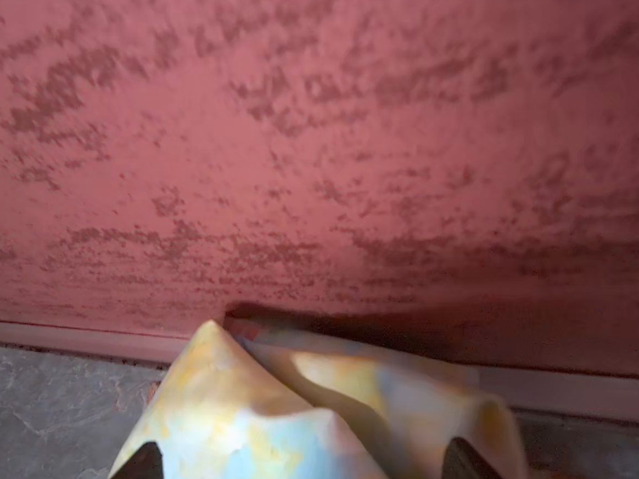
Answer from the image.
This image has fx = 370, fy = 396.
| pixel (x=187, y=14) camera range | 8.7cm |
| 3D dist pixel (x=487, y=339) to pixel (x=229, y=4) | 18.7cm |
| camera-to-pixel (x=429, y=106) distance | 9.8cm |
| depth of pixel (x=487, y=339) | 19.9cm |
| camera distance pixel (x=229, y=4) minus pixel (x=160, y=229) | -8.4cm |
